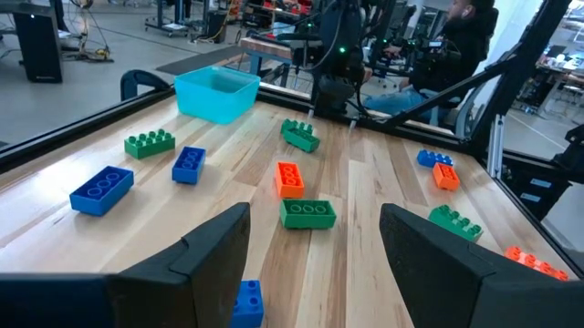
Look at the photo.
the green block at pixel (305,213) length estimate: 69 millimeters
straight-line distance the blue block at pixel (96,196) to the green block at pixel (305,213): 229 millimeters
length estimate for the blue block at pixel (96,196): 69 millimeters
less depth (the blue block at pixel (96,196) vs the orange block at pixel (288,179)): the blue block
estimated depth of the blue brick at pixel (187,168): 388 millimeters
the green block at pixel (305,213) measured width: 37 millimeters
